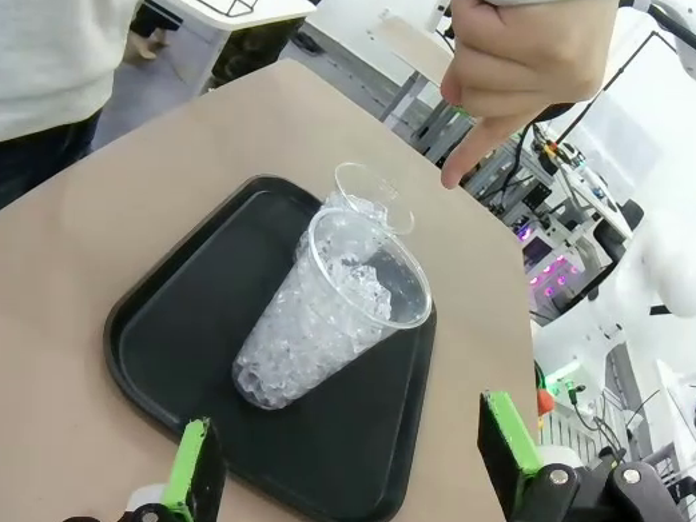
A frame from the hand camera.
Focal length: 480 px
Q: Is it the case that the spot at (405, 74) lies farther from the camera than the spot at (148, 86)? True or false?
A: True.
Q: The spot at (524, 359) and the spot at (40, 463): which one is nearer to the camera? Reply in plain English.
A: The spot at (40, 463) sits closer.
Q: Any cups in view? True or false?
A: True.
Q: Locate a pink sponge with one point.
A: I can't answer that: there isn't a pink sponge in the photo.
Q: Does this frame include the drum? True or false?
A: False.
